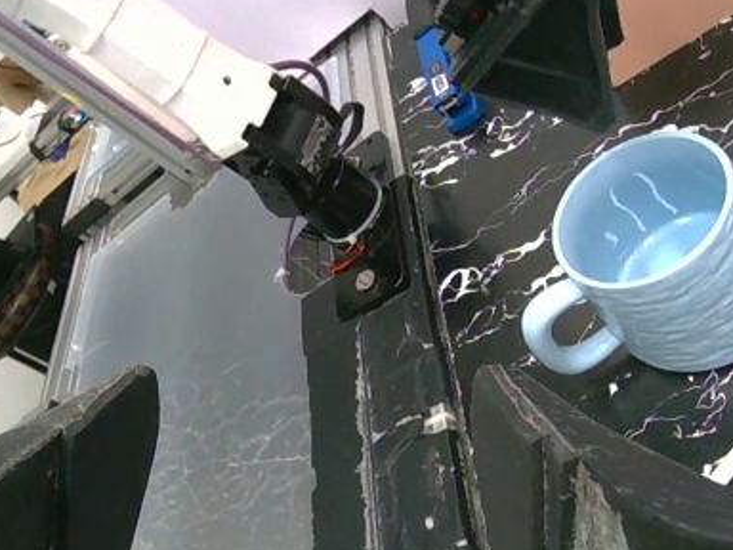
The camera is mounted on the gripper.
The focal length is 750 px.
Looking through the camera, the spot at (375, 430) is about 52.8 centimetres away.
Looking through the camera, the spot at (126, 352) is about 84.7 centimetres away.
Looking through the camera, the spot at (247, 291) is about 73.9 centimetres away.
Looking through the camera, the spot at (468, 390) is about 48.7 centimetres away.
